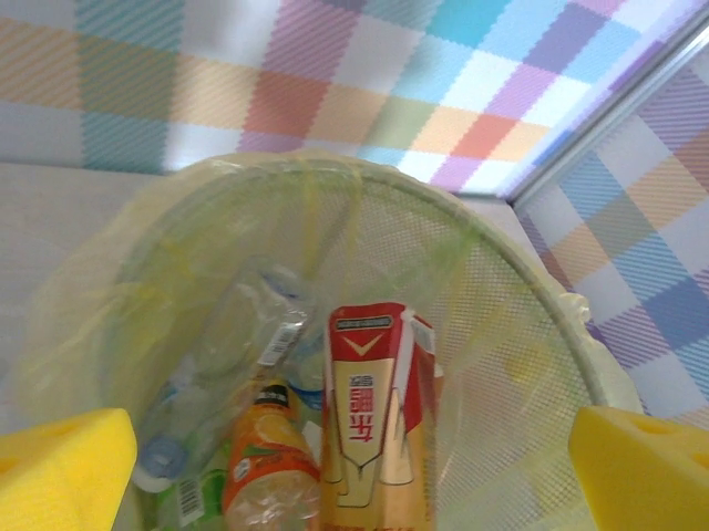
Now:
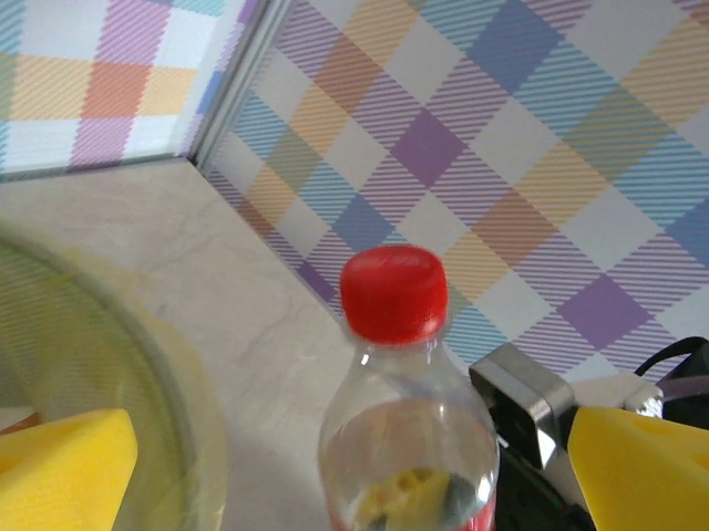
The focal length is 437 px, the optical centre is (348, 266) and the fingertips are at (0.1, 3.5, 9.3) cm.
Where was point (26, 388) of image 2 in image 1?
[441, 355]
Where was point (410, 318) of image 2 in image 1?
out of view
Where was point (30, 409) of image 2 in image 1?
[440, 372]
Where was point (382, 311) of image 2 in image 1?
out of view
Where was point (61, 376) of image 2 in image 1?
[480, 356]
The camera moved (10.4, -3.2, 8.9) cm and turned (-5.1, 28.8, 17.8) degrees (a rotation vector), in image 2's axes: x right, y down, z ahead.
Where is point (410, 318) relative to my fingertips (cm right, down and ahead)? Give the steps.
In image 1: out of view, so can't triangulate
Depth by eye ≈ 11.4 cm
Right of the camera = (x - centre x) · depth / focal length = (410 - 348) · 11.4 / 437 = 1.6 cm
Down from the camera = (y - centre y) · depth / focal length = (318 - 266) · 11.4 / 437 = 1.4 cm
Offset = (right, down, depth) - fingertips = (1.6, 1.4, 11.4) - (0.1, 3.5, 9.3) = (1.5, -2.1, 2.1) cm
Between the fingers? no
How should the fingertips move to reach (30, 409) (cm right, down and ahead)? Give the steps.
In image 1: (440, 372)
Lens distortion: small
Without the rotation = (440, 372) rotated by (5.1, -28.8, -17.8) degrees = (241, 334)
Disparity in x = 241 - 30 = 211 px
Pixels from centre = 241 - 348 = -107 px
Depth = (focal length · move right - pixels from centre · move ahead) / disparity = (437 · 10.4 - (-107) · 8.9) / 211 = (4544.8 - (-952.3)) / 211 = 5497.1 / 211 = 26.1 cm
Right of the camera ≈ -19.3 cm
Down from the camera ≈ 8.6 cm
Offset = (right, down, depth) - fingertips = (-19.3, 8.6, 26.1) - (0.1, 3.5, 9.3) = (-19.4, 5.1, 16.8) cm
Between the fingers? no
